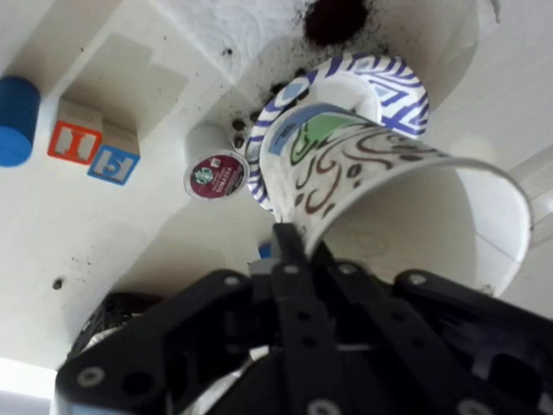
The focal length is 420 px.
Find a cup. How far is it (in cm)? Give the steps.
Location: (405, 206)
Edges: (260, 157), (523, 256)
Span in the image = √((523 - 260)² + (256 - 157)²) = 281 px
True span ≈ 12.4 cm
Distance = focal length × true span / span in the image = 420 × 12.4 / 281 = 18.5 cm
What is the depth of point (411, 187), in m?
0.20
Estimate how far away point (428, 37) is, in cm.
31.4
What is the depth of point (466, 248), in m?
0.18
